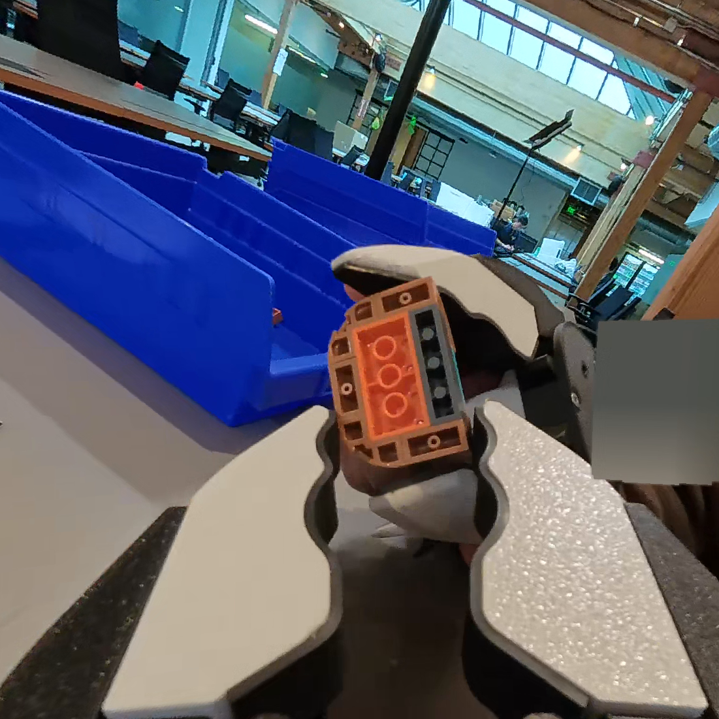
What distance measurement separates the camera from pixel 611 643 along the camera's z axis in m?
0.061

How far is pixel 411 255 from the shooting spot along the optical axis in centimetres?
15.7

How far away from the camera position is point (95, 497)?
0.792ft

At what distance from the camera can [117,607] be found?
0.240 ft

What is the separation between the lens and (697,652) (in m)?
0.058

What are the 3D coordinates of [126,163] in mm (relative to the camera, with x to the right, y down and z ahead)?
(-197, -161, 519)

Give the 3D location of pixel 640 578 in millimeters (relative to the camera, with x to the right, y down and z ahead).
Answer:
(42, 33, 70)

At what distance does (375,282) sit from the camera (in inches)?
5.85

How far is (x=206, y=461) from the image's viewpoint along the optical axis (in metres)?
0.297

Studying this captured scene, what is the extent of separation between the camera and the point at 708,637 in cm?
6.0

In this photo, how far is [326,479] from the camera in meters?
0.099

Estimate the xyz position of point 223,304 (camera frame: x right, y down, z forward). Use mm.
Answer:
(-74, -26, 315)
